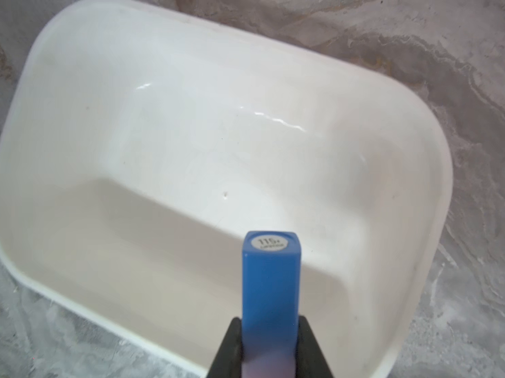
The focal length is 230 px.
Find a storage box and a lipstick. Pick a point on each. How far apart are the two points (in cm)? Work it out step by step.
Storage box: pixel (168, 87), depth ≈ 19.1 cm
Lipstick: pixel (270, 281), depth ≈ 7.3 cm
Offset in the image plane ≈ 14.2 cm
Depth offset = 19.1 - 7.3 = 11.8 cm
Total distance = √(offset in the image plane² + depth offset²) = √(14.2² + 11.8²) = 18.5 cm
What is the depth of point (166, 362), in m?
0.191
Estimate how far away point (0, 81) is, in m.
0.220
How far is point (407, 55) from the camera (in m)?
0.175
